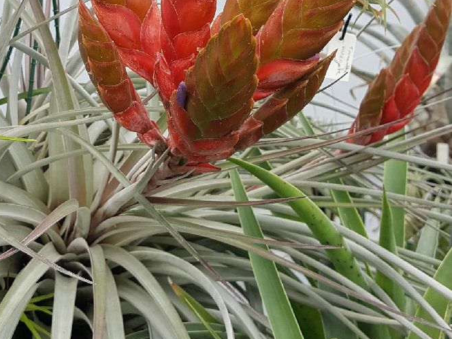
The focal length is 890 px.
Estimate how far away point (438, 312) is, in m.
0.67
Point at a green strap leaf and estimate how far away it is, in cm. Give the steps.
Pixel: (312, 222)
Edge pixels: (235, 158), (366, 287)
Span in pixels = sqrt((366 - 235)**2 + (287 - 158)**2) = 184 px
Real span ~ 13.8 cm
Distance = focal length * real span / span in pixels = 890 * 13.8 / 184 = 66.8 cm
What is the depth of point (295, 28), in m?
0.49
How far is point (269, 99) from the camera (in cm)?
53.3
